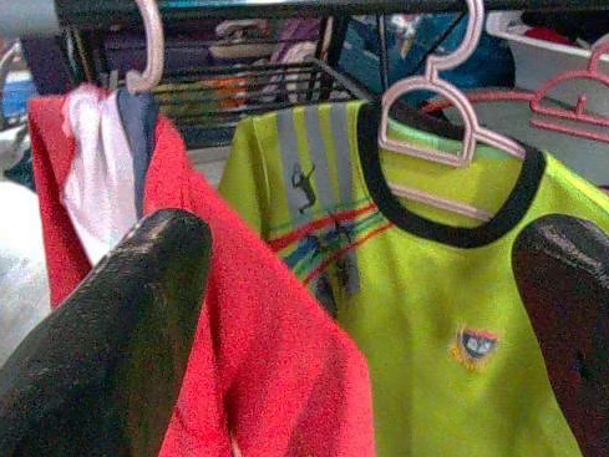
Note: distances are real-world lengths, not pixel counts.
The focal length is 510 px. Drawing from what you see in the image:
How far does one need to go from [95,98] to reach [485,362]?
37.4cm

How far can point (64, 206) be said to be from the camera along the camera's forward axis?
1.333 feet

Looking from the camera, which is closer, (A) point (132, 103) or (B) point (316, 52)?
(A) point (132, 103)

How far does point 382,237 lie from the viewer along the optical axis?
434 mm

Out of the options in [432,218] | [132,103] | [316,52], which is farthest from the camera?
[316,52]

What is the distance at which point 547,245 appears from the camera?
91 millimetres

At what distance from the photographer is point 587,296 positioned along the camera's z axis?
0.076 m

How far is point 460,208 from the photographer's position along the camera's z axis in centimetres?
39.6

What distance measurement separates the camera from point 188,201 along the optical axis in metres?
0.331

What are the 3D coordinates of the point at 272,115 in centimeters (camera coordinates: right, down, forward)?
(-2.8, -10.0, 44.6)

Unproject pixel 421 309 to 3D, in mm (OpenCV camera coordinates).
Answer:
(104, 71, 444)

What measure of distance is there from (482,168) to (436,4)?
4.86 inches

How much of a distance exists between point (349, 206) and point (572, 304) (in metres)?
0.361

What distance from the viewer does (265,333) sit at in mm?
344

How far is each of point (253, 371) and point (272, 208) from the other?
0.169 meters

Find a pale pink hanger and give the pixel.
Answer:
(155, 32)

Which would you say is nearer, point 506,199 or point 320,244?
point 506,199

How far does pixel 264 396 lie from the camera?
36.6cm
